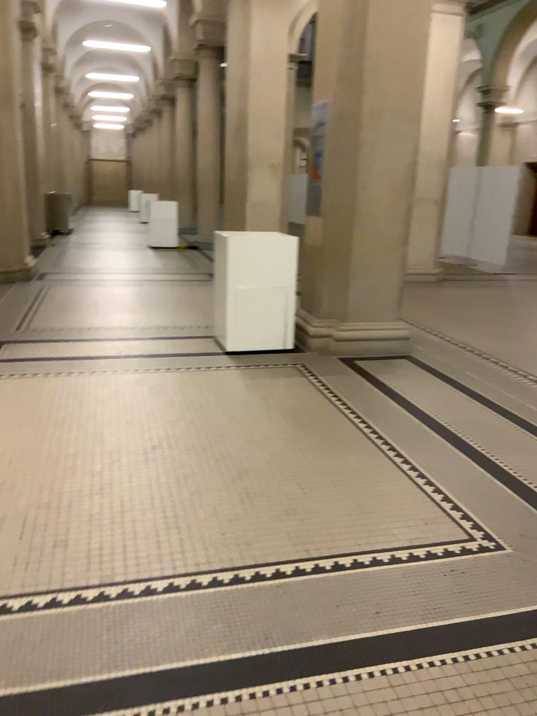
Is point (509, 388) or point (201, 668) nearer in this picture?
point (201, 668)

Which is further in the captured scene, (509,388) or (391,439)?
(509,388)

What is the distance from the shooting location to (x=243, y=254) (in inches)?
194

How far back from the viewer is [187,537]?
8.00 feet

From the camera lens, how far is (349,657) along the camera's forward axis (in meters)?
1.84

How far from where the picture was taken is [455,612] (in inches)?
81.0

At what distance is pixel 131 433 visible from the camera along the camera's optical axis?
3412 millimetres

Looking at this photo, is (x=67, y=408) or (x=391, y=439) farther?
(x=67, y=408)

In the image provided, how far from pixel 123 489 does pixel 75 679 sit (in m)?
1.12

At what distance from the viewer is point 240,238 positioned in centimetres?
496

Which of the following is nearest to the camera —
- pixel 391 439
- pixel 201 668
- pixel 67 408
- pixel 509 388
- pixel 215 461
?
pixel 201 668

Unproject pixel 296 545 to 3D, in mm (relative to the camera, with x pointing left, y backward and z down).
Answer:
(-108, -2408, 765)

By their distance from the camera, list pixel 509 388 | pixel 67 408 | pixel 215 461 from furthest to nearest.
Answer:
pixel 509 388, pixel 67 408, pixel 215 461

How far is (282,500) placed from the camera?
108 inches

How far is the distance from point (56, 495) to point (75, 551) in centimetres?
47

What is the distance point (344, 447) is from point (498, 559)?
1.13m

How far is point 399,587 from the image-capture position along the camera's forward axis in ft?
7.16

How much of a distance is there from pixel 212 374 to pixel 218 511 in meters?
1.97

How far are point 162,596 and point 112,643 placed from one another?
0.26m

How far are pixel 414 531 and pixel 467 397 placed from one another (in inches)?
75.1

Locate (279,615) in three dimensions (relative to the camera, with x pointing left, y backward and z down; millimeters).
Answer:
(-34, -2014, 875)

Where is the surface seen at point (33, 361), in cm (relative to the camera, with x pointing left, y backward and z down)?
(184, -465, 4)

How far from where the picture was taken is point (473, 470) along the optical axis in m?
3.13
